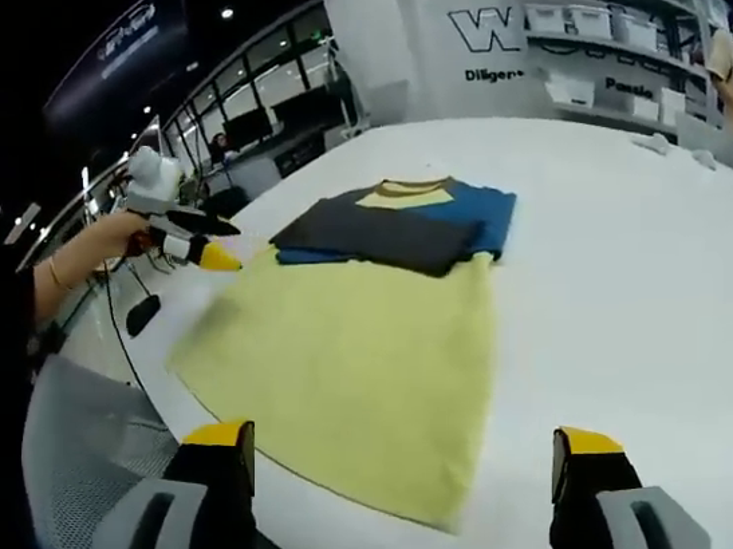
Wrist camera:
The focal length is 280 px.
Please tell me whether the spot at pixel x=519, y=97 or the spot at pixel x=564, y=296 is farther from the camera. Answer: The spot at pixel x=519, y=97
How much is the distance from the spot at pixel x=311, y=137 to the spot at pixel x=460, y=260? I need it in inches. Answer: 93.0 inches
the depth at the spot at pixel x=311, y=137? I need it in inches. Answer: 87.7 inches
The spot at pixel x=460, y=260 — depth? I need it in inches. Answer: 10.7 inches
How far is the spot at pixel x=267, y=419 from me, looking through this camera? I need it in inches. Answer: 7.8 inches
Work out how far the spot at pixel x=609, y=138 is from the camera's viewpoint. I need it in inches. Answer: 20.4 inches
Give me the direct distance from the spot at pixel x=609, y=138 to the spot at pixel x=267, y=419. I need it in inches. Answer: 38.8 inches
